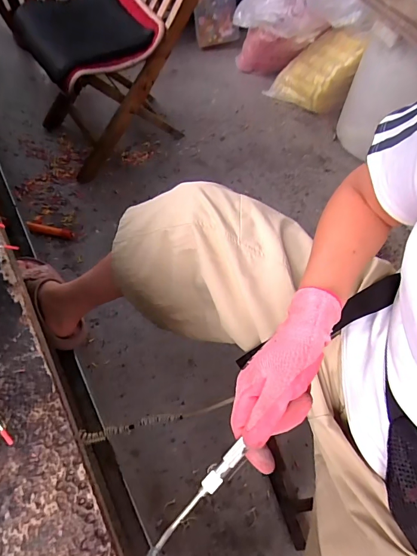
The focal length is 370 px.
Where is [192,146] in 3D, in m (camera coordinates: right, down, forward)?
(-0.056, -0.466, 1.316)

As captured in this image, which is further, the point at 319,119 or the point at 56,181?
the point at 319,119

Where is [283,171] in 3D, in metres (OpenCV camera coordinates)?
(0.265, -0.377, 1.309)

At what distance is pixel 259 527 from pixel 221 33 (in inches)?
67.48

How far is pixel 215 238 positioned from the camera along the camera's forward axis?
1.796 feet

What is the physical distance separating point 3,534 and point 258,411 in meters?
0.236

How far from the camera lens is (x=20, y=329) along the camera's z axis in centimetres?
39.9

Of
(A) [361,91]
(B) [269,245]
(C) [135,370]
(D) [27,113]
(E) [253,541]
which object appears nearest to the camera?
(B) [269,245]

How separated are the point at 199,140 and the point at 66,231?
1.891ft

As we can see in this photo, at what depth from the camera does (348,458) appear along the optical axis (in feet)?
1.366

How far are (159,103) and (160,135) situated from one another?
0.158m

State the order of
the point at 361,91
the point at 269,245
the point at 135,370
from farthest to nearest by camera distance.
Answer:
the point at 361,91 > the point at 135,370 > the point at 269,245

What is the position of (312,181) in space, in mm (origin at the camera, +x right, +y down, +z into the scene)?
(366, -341, 1308)

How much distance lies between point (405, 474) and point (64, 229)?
103.3 centimetres

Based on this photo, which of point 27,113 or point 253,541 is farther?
point 27,113

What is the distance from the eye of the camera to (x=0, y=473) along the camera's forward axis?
1.084 feet

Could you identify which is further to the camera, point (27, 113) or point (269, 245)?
point (27, 113)

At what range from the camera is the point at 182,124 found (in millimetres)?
1369

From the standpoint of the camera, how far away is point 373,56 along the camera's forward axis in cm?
111.0

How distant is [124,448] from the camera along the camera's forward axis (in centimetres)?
85.3

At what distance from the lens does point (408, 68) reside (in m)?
1.001

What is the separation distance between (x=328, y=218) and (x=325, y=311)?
134 millimetres

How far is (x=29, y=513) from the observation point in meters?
0.316
